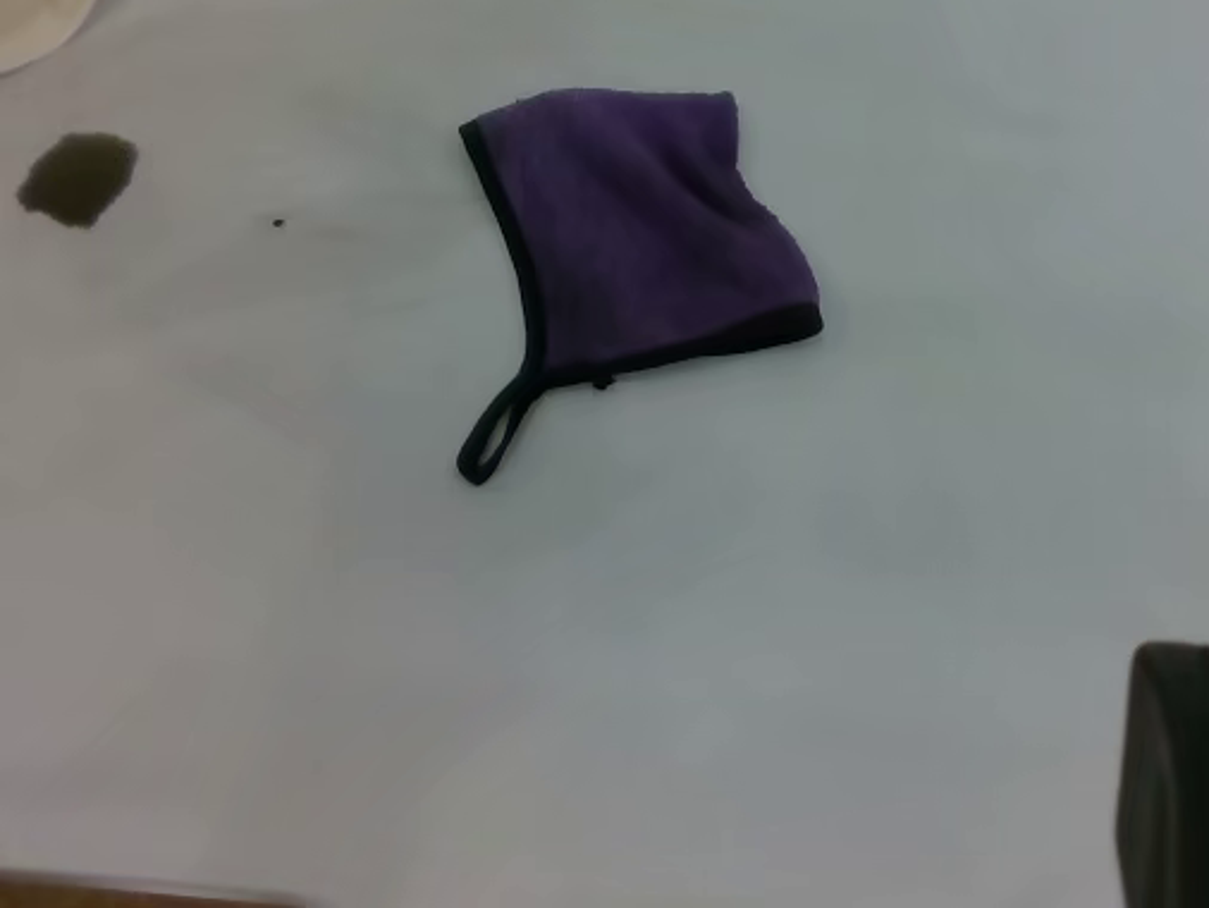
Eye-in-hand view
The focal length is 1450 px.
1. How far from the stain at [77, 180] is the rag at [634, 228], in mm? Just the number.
219
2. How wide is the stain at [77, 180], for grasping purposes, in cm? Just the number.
4.1
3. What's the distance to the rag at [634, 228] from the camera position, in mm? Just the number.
559
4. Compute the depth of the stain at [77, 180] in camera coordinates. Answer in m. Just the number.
0.573
